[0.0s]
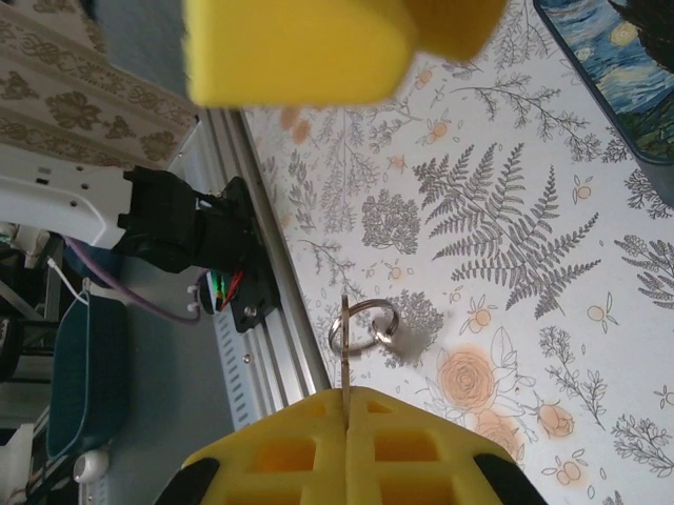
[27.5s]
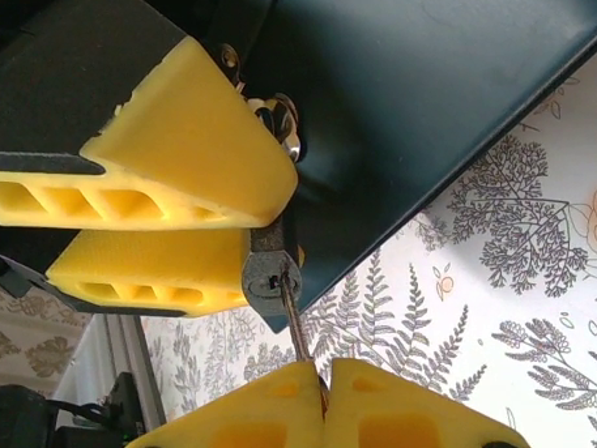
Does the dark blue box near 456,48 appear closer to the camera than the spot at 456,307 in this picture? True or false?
true

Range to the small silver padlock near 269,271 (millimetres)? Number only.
109

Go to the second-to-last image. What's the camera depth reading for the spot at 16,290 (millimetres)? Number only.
3143

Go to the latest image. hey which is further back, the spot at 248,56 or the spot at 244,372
spot at 244,372

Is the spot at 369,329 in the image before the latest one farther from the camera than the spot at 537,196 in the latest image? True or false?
true

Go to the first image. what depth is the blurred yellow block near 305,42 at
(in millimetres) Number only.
66

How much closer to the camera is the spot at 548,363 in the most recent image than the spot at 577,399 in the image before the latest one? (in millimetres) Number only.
32

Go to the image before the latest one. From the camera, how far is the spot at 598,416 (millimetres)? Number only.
220

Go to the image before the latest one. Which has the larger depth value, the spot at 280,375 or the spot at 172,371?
spot at 172,371

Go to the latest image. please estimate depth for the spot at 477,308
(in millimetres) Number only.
230

